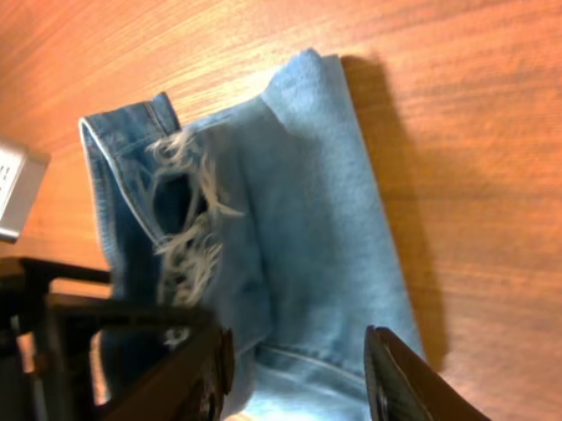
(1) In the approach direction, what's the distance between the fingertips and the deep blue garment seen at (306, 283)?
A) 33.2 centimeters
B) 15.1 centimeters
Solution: B
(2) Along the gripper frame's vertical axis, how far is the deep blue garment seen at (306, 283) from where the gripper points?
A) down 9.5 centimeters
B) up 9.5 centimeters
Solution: A
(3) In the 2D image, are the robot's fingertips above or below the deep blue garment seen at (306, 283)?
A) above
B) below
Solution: B
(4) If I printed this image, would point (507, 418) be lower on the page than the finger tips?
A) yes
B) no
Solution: A
